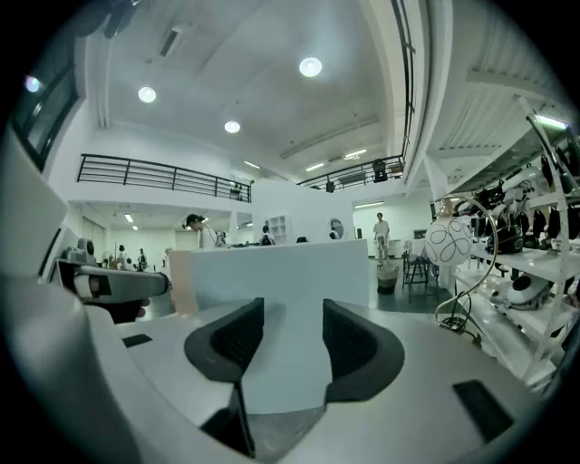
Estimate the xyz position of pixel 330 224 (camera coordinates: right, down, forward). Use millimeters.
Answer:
(1002, -253, 3610)

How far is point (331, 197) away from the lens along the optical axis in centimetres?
363.3

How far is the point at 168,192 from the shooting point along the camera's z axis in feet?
10.14

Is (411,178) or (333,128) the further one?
(333,128)

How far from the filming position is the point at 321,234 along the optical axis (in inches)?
147.40

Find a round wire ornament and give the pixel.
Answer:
(449, 240)

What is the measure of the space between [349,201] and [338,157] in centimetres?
523.0

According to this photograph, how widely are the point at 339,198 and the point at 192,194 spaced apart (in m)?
4.46

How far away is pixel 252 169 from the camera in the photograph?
7.36 metres

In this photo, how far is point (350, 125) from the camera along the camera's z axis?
4901 mm

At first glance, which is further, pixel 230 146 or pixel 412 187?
pixel 230 146

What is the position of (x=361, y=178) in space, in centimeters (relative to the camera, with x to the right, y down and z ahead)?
(253.8, -208.2, 459.6)

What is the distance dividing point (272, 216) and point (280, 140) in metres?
4.06

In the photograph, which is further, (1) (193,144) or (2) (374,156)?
(2) (374,156)

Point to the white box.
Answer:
[273, 273]

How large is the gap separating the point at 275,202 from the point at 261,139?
3.61 metres

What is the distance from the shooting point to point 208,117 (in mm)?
3734

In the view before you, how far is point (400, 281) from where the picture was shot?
7.539 ft

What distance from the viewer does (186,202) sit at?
3.53 m
